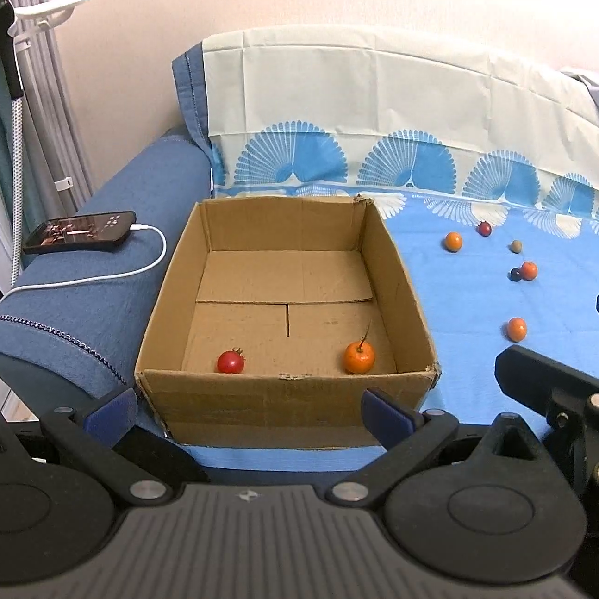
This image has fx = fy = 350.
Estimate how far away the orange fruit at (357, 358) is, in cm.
41.0
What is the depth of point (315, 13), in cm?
63.9
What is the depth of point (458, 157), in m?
0.687
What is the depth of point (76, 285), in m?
0.347
